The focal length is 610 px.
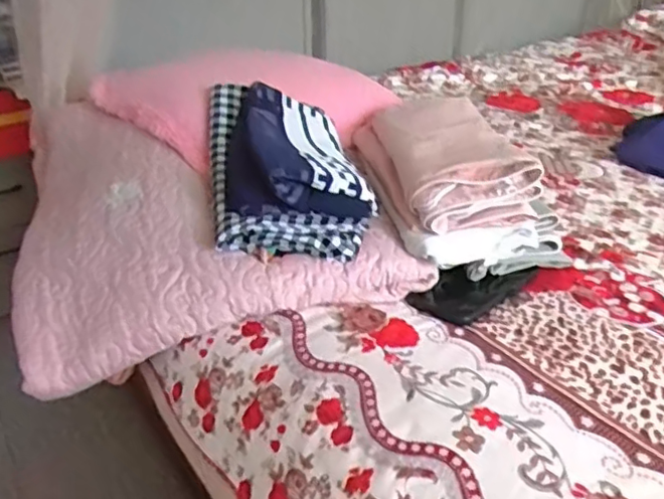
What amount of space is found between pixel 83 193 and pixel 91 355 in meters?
0.206

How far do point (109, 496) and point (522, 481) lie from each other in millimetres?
832

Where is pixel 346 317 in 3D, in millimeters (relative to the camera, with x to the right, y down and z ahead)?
(15, 68, 611)

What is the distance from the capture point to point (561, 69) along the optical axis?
147.1 centimetres

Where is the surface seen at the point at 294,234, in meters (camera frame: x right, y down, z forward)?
(-0.038, -0.015, 0.606)

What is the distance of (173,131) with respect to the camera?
74.4cm

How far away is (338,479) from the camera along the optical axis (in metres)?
0.450

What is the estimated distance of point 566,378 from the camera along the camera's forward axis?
1.779 ft

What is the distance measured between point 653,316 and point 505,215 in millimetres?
182

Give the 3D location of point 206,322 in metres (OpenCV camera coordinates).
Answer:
(-0.124, 0.072, 0.603)

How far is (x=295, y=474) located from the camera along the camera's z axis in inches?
18.54

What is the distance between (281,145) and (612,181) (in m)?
0.538

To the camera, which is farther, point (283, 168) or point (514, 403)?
point (283, 168)

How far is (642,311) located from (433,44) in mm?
1562

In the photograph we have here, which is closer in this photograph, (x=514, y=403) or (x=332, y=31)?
(x=514, y=403)

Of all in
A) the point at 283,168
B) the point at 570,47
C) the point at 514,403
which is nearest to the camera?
the point at 514,403

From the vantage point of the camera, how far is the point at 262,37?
1.433 meters

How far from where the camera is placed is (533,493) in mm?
425

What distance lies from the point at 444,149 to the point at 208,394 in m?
0.365

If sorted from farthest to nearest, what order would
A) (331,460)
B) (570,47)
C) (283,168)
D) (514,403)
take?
(570,47) > (283,168) > (514,403) > (331,460)

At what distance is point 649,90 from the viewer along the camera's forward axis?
4.352ft

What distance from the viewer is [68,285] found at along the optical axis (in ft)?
2.022

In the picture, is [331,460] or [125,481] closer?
[331,460]
